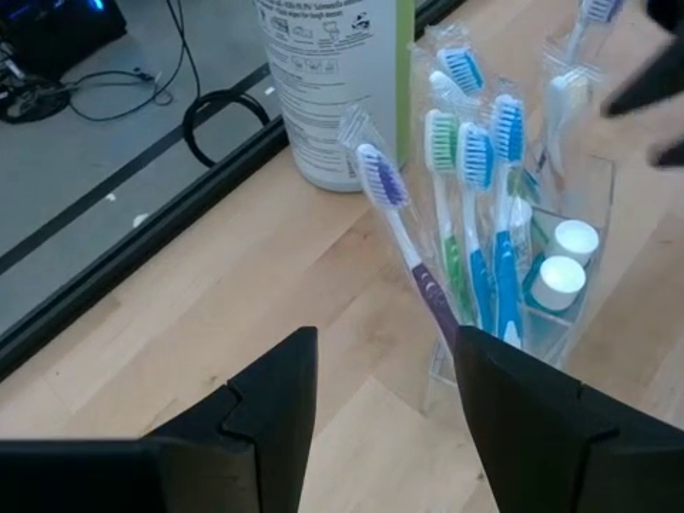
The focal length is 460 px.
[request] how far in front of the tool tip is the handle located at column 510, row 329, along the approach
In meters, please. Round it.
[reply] Approximately 0.12 m.
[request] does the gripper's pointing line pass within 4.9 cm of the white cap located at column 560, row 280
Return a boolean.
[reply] false
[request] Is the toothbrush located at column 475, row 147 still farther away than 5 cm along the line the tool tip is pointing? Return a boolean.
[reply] true
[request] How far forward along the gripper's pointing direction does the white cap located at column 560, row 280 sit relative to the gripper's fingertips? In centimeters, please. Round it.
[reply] Roughly 12 cm.
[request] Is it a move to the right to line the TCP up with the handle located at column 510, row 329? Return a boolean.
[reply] true
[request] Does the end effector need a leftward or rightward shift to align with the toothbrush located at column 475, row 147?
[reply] Looks like right.
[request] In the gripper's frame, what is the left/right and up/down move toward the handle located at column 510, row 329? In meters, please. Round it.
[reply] In the gripper frame, pointing the fingers straight at the handle located at column 510, row 329 calls for a shift of 0.08 m to the right and 0.06 m down.
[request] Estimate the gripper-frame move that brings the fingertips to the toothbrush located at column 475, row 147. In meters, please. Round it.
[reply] Move the gripper 0.05 m to the right, 0.03 m up and 0.12 m forward.
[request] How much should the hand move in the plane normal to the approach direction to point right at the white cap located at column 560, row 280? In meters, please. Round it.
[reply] To center the white cap located at column 560, row 280 on the tool axis, the gripper moves 0.10 m to the right and 0.03 m down.
